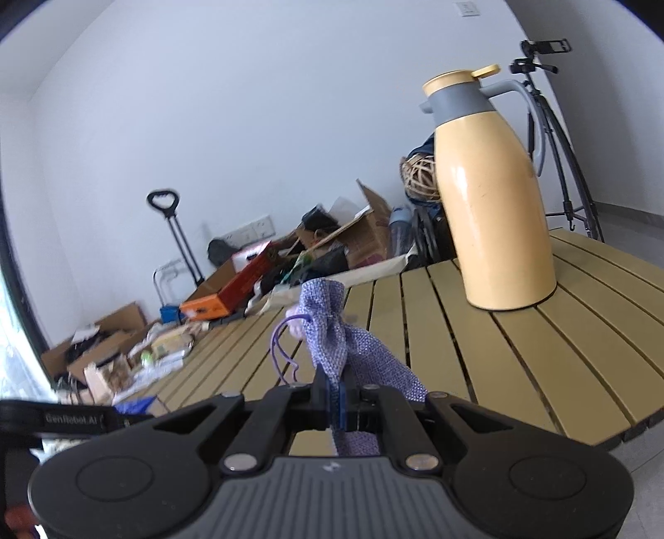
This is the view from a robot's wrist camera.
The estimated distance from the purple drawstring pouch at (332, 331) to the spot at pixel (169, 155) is 153.1 cm.
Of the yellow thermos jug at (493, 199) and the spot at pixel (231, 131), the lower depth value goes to the yellow thermos jug at (493, 199).
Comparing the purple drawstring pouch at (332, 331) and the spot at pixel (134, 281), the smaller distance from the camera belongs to the purple drawstring pouch at (332, 331).
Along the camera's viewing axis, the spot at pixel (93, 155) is 127.8 cm out.
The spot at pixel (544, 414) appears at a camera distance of 18.8 cm.
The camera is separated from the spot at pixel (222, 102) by 111.6 cm.
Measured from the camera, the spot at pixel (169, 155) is 123.5 cm away.
